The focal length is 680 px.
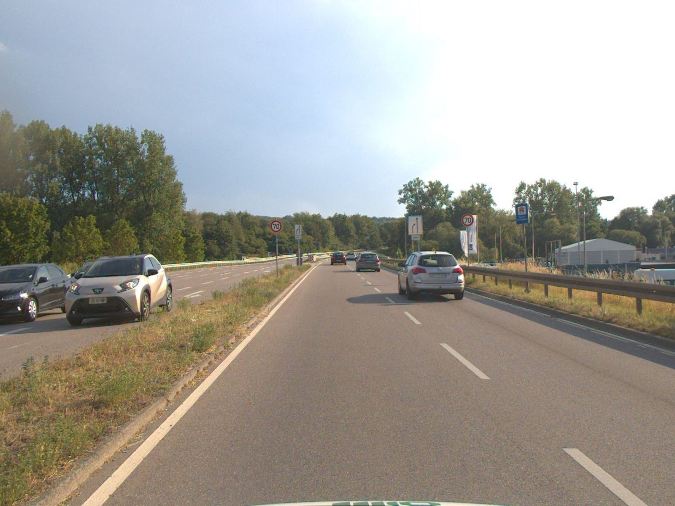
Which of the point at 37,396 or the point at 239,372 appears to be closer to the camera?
the point at 37,396

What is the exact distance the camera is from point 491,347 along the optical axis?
11.0 metres

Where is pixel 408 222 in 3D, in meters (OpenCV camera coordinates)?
(6.16, -2.49, 59.08)

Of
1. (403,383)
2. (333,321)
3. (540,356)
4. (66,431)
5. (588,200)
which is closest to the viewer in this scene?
(66,431)

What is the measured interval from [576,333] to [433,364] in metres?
4.60

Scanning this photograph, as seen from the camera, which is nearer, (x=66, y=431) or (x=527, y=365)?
(x=66, y=431)

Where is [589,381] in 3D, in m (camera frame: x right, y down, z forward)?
(2.98, 1.45, 8.01)

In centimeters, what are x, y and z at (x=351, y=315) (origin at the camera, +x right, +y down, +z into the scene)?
(35, 145, 1672)

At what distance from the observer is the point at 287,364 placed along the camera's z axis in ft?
30.9

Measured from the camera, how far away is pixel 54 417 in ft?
19.1

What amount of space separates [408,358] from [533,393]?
264cm

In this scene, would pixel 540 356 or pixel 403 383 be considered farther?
pixel 540 356

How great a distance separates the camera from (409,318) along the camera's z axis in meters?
15.8

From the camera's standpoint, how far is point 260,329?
44.9 feet

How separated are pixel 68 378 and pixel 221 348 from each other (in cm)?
304

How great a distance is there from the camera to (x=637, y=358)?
9.67 m

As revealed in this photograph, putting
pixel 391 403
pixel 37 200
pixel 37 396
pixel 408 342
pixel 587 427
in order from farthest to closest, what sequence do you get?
1. pixel 37 200
2. pixel 408 342
3. pixel 391 403
4. pixel 37 396
5. pixel 587 427

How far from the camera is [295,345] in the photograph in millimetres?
11217

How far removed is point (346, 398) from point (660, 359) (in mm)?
5050

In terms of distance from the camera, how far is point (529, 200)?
71.7ft

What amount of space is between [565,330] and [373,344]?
167 inches

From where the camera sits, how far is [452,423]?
20.2ft

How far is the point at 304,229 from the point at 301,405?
52.9 m
